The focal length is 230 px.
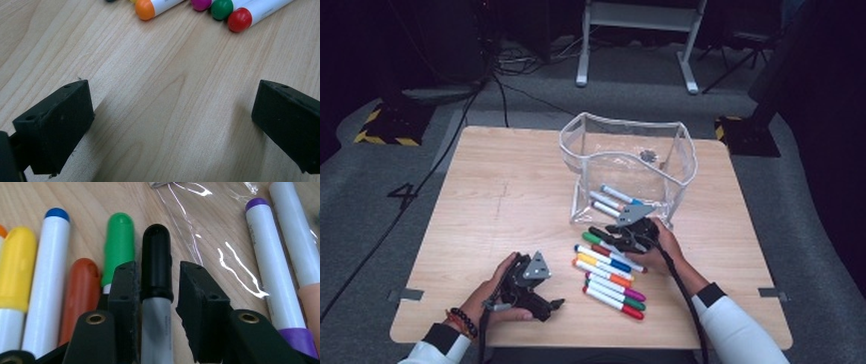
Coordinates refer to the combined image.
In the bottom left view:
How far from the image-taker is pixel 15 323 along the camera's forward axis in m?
0.10

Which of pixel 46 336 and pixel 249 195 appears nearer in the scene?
pixel 46 336

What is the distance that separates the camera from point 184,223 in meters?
0.16

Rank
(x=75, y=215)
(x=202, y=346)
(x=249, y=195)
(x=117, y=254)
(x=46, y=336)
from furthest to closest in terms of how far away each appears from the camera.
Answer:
(x=249, y=195)
(x=75, y=215)
(x=117, y=254)
(x=46, y=336)
(x=202, y=346)

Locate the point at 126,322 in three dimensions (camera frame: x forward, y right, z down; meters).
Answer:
(0.069, -0.010, 0.015)

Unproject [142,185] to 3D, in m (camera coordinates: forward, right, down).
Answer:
(0.164, -0.013, -0.063)

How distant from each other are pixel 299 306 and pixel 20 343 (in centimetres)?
13.8

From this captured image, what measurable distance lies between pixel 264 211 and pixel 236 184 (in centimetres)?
4.1

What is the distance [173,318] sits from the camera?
0.414 feet

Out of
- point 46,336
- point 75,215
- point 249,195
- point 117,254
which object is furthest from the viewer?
point 249,195

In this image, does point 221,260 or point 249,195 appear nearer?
point 221,260

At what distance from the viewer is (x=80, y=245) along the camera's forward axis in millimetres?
133

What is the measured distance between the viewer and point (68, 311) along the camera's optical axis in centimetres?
10.3

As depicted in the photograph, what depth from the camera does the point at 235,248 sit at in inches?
6.09

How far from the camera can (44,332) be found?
0.10 meters

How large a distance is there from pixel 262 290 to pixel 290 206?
0.06 metres

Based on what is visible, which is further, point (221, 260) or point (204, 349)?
point (221, 260)

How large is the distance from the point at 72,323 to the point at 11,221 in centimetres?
8.0

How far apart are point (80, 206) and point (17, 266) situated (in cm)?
6.0

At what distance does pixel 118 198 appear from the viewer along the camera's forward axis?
0.508ft

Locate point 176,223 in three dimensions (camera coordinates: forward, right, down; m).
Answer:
(0.155, 0.011, -0.033)

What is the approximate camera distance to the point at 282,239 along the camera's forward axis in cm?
16.2
